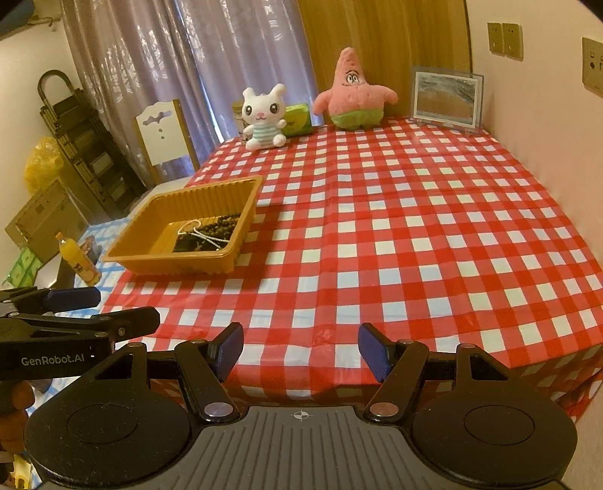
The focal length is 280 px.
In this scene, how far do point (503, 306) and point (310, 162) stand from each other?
1.727 ft

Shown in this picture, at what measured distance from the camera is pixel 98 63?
131.4 centimetres

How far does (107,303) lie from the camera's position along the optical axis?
0.424 meters

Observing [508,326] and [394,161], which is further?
[394,161]

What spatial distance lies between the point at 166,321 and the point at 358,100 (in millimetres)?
689

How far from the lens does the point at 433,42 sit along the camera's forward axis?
1.905 feet

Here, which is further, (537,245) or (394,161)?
(394,161)

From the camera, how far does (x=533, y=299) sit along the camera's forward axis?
26.4cm

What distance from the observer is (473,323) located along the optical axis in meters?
0.271

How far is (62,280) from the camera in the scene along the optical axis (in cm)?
91.4

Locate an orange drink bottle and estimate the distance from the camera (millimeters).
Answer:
(77, 260), 876 millimeters

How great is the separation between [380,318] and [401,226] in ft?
0.559

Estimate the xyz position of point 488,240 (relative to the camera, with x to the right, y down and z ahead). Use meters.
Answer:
(0.280, -0.030, 0.353)

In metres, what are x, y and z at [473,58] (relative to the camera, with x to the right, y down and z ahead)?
(0.525, -0.614, 0.568)

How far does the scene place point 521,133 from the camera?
456 mm

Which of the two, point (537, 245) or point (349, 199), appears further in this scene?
point (349, 199)

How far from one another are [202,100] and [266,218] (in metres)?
1.528

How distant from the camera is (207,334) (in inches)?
13.45
